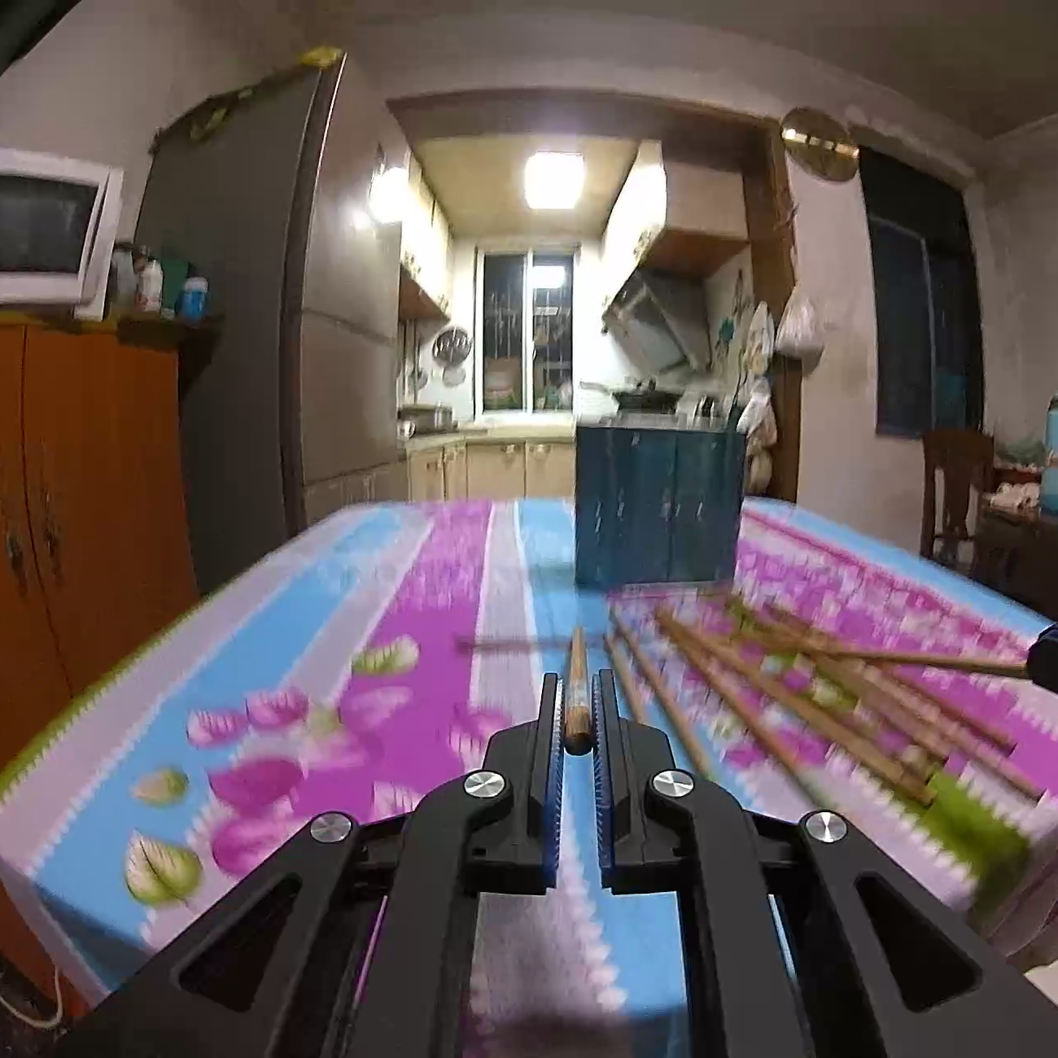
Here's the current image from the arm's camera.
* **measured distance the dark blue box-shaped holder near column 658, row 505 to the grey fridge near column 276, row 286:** 90.2 cm.
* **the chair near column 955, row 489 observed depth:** 163.7 cm.
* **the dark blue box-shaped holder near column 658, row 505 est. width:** 14.5 cm.
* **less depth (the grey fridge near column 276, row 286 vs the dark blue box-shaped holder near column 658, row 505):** The dark blue box-shaped holder.
